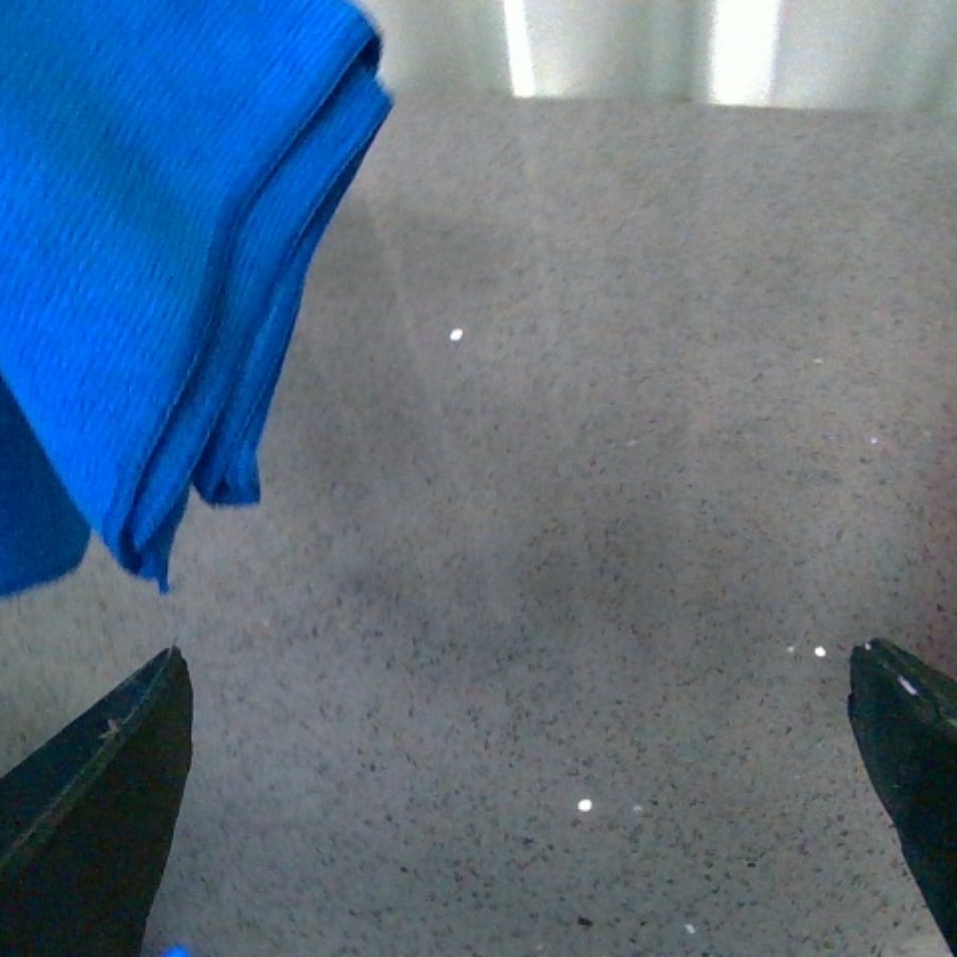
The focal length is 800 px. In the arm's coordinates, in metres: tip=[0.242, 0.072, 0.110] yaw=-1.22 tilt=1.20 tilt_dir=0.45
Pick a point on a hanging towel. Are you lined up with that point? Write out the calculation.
Hanging towel: at (60, 262)
Where the gripper would land if lowered straight down: (605, 942)
Error right in the image ≈ -0.082 m
Error up in the image ≈ 0.087 m
Image right, in the arm's axes = (cos(yaw), sin(yaw)) = (cos(-1.22), sin(-1.22)) = (0.344, -0.939)
Image up, in the arm's axes = (-sin(yaw), cos(yaw)) = (0.939, 0.344)
Move = error right · image right + error up · image up = -0.082 · (0.344, -0.939) + 0.087 · (0.939, 0.344) = (0.053, 0.107) m
Goal = tip + move = (0.242, 0.072) + (0.053, 0.107) = (0.295, 0.179) m
Length of the move = √(0.053² + 0.107²) = 0.119 m
Lined up (within 0.02 m)? 0.119 ≥ 0.02, so no
